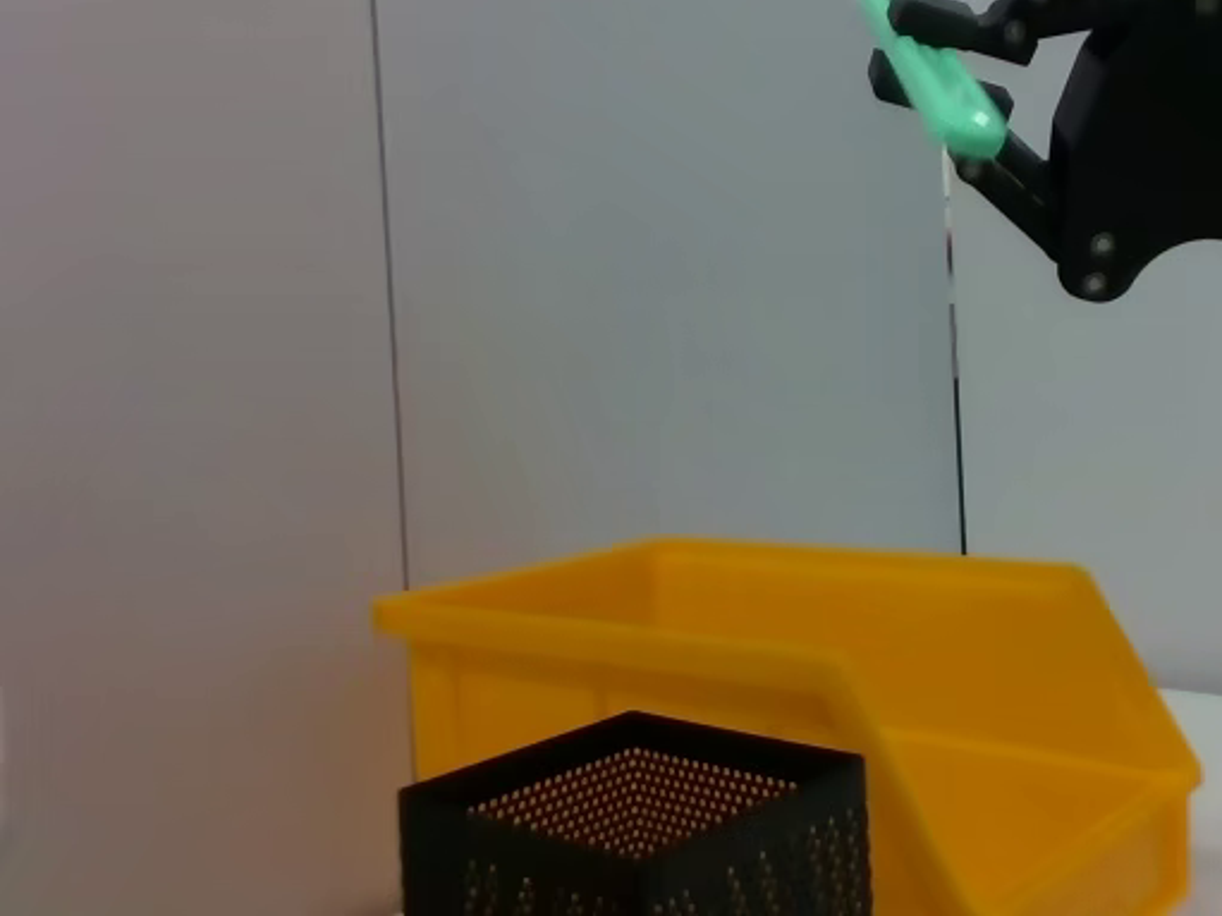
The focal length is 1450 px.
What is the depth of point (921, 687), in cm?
49.1
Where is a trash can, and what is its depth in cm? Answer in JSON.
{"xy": [787, 678], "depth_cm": 36.5}
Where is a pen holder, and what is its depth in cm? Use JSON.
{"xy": [637, 823], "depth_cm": 34.8}
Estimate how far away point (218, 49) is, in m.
0.491
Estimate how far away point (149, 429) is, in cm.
46.3
